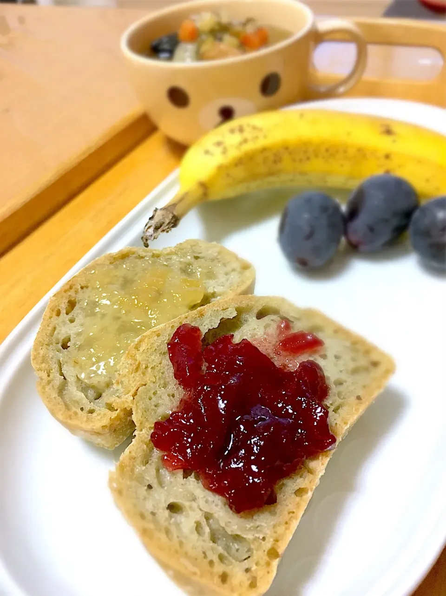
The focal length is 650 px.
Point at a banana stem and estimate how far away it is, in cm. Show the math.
Position in the image: (173, 212)
Opposite edges: (141, 239), (206, 185)
Apparent size = sqrt((206 - 141)^2 + (239 - 185)^2) = 85 px
True size: about 3.9 cm
Depth = focal length * true size / apparent size = 650 * 3.9 / 85 = 29.8 cm
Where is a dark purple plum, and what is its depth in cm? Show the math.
Position in the image: (311, 229)
Opposite edges: (302, 268), (319, 193)
Apparent size = sqrt((319 - 302)^2 + (268 - 193)^2) = 77 px
True size: about 3.7 cm
Depth = focal length * true size / apparent size = 650 * 3.7 / 77 = 31.2 cm
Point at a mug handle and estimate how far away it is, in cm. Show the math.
Position in the image: (361, 55)
Opposite edges: (340, 94), (342, 18)
Apparent size = sqrt((342 - 340)^2 + (94 - 18)^2) = 76 px
True size: about 4.5 cm
Depth = focal length * true size / apparent size = 650 * 4.5 / 76 = 38.5 cm
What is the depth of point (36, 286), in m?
0.31
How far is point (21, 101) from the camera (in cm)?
38.5
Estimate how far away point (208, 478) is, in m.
0.23
